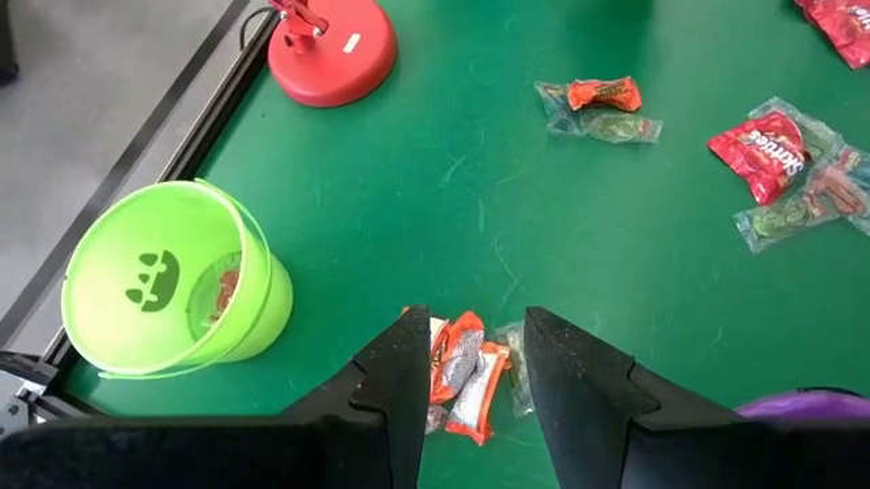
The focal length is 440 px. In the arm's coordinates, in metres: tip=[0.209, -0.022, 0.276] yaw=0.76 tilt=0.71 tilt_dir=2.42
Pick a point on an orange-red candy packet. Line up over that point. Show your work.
Orange-red candy packet: pixel (617, 93)
Where the gripper would land: (480, 387)
Gap right in the image ≈ 0.146 m
Gap up in the image ≈ 0.276 m
Image right, in the arm's axes = (cos(yaw), sin(yaw)) = (cos(0.76), sin(0.76)) = (0.725, 0.689)
Image up, in the arm's axes = (-sin(yaw), cos(yaw)) = (-0.689, 0.725)
Move = gap right × image right + gap up × image up = 0.146 × (0.725, 0.689) + 0.276 × (-0.689, 0.725) = (-0.084, 0.301) m
New position = tip + move = (0.209, -0.022) + (-0.084, 0.301) = (0.125, 0.279) m
Length of the move = √((-0.084)² + 0.301²) = 0.313 m
Lined up to begin with (within 0.02 m)? 0.313 ≥ 0.02, so no
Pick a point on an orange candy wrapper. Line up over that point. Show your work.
Orange candy wrapper: pixel (469, 413)
Where the gripper would land: (480, 387)
Gap right in the image ≈ -0.009 m
Gap up in the image ≈ -0.020 m
Image right, in the arm's axes = (cos(yaw), sin(yaw)) = (cos(0.76), sin(0.76)) = (0.725, 0.689)
Image up, in the arm's axes = (-sin(yaw), cos(yaw)) = (-0.689, 0.725)
Move = gap right × image right + gap up × image up = -0.009 × (0.725, 0.689) + (-0.020) × (-0.689, 0.725) = (0.007, -0.021) m
New position = tip + move = (0.209, -0.022) + (0.007, -0.021) = (0.216, -0.043) m
Length of the move = √(0.007² + (-0.021)²) = 0.022 m
Lined up to begin with (within 0.02 m)? 0.022 ≥ 0.02, so no
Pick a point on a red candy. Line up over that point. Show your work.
Red candy: pixel (759, 148)
Where the gripper would land: (480, 387)
Gap right in the image ≈ 0.264 m
Gap up in the image ≈ 0.205 m
Image right, in the arm's axes = (cos(yaw), sin(yaw)) = (cos(0.76), sin(0.76)) = (0.725, 0.689)
Image up, in the arm's axes = (-sin(yaw), cos(yaw)) = (-0.689, 0.725)
Move = gap right × image right + gap up × image up = 0.264 × (0.725, 0.689) + 0.205 × (-0.689, 0.725) = (0.050, 0.331) m
New position = tip + move = (0.209, -0.022) + (0.050, 0.331) = (0.259, 0.309) m
Length of the move = √(0.050² + 0.331²) = 0.335 m
Lined up to begin with (within 0.02 m)? 0.335 ≥ 0.02, so no
